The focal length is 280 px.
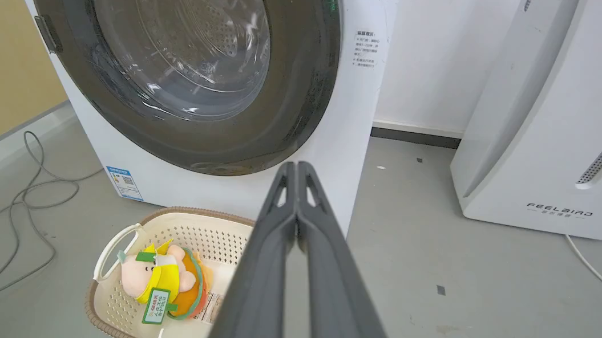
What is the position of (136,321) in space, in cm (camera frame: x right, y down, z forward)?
(-28.8, 26.7, 48.8)

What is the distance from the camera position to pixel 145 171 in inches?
25.35

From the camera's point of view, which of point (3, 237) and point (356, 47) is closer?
point (356, 47)

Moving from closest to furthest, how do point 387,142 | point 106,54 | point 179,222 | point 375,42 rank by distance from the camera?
point 375,42 → point 106,54 → point 179,222 → point 387,142

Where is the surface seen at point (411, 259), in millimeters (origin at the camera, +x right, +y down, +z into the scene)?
(254, 208, 671)

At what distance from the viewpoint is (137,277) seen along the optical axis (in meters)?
0.461

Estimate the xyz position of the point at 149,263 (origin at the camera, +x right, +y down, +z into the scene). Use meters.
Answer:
(-0.263, 0.163, 0.484)

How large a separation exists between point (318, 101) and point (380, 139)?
2.359 ft

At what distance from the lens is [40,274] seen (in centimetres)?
60.4

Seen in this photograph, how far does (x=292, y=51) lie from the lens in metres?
0.344

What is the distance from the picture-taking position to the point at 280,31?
1.104ft

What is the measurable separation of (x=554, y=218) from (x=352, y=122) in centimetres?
60.3

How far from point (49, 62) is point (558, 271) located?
166.6 cm

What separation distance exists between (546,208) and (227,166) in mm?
724

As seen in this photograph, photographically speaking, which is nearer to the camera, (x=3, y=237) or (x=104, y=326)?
(x=104, y=326)

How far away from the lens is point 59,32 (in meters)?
0.417

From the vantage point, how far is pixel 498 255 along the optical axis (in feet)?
2.236

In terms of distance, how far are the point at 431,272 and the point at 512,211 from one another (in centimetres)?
25.9

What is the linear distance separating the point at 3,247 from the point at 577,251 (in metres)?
1.407

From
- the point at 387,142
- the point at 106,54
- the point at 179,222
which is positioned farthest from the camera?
the point at 387,142

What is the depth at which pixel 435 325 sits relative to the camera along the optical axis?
1.851 feet

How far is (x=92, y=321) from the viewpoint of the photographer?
0.396 meters
